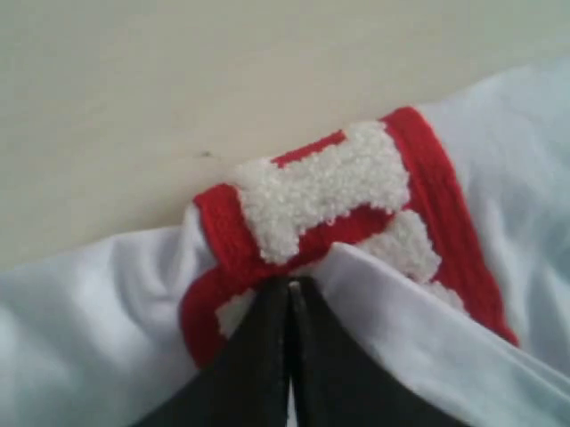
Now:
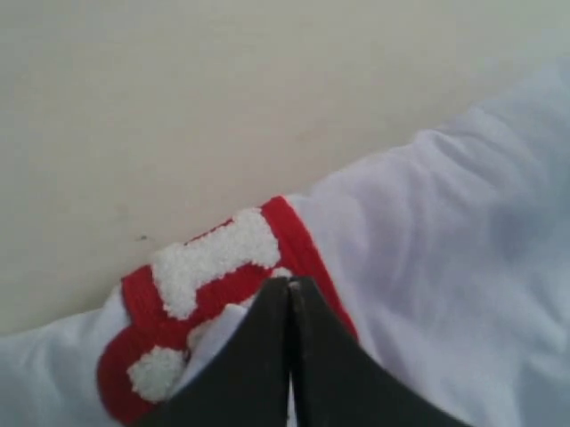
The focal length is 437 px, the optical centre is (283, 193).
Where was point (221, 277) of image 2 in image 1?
[330, 223]
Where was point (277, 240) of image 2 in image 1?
[408, 174]
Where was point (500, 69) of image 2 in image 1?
out of view
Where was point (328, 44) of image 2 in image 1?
out of view
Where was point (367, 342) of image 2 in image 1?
[511, 318]
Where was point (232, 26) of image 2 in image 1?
out of view
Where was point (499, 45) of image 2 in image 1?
out of view
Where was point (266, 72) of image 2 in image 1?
out of view
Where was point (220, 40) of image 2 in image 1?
out of view
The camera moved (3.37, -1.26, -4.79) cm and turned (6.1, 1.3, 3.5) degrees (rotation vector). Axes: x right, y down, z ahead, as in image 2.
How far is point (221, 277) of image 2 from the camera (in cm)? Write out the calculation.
In image 1: (330, 223)
Lens distortion: small
Corrected for the turn = (330, 223) rotated by (-6.1, -1.3, -3.5) degrees = (324, 267)
Shift in x = 324 − 221 = 103 px
Pixels from centre = 324 − 283 = 41 px
Depth = (focal length × move right − pixels from centre × move ahead) / shift = (437 × 3.37 − 41 × (-4.79)) / 103 = (1472.69 − (-196.39)) / 103 = 1669.08 / 103 = 16.2 cm
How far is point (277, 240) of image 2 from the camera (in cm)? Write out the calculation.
In image 1: (408, 174)
Lens distortion: small
Corrected for the turn = (408, 174) rotated by (-6.1, -1.3, -3.5) degrees = (397, 213)
Shift in x = 397 − 277 = 120 px
Pixels from centre = 397 − 283 = 114 px
Depth = (focal length × move right − pixels from centre × move ahead) / shift = (437 × 3.37 − 114 × (-4.79)) / 120 = (1472.69 − (-546.06)) / 120 = 2018.75 / 120 = 16.8 cm
